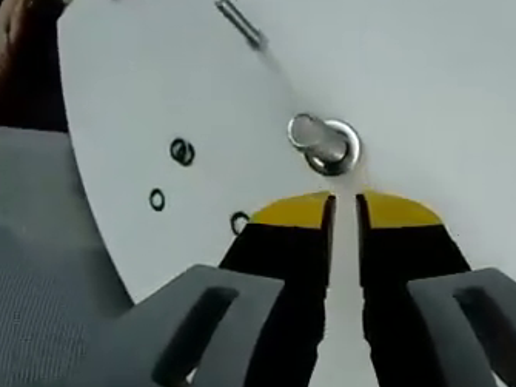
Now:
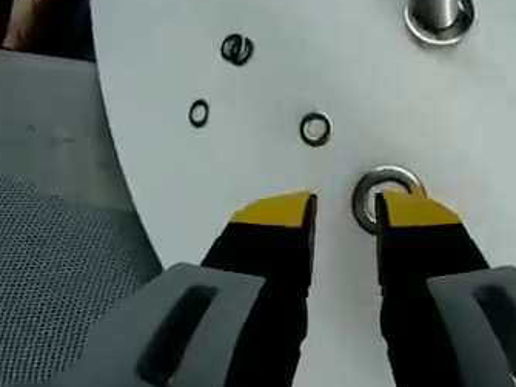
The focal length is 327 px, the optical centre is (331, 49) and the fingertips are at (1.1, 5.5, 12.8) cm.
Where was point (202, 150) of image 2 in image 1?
[163, 227]
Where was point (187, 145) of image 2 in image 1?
[150, 222]
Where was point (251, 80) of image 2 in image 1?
[199, 178]
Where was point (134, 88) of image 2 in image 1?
[104, 167]
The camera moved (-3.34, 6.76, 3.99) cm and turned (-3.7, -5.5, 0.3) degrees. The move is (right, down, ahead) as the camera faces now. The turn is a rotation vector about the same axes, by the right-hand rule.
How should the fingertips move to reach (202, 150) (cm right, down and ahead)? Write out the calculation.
In image 1: (163, 227)
Lens distortion: too large to triangulate
Depth by eye ≈ 18.9 cm
Right of the camera ≈ -8.2 cm
Down from the camera ≈ 6.4 cm
From the fingertips = (right, down, depth) − fingertips = (-8.2, 6.4, 18.9) − (1.1, 5.5, 12.8) = (-9.3, 0.9, 6.1) cm
Between the fingers? no
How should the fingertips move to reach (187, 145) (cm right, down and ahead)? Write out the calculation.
In image 1: (150, 222)
Lens distortion: too large to triangulate
Depth by eye ≈ 19.4 cm
Right of the camera ≈ -9.6 cm
Down from the camera ≈ 6.3 cm
From the fingertips = (right, down, depth) − fingertips = (-9.6, 6.3, 19.4) − (1.1, 5.5, 12.8) = (-10.7, 0.8, 6.6) cm
Between the fingers? no
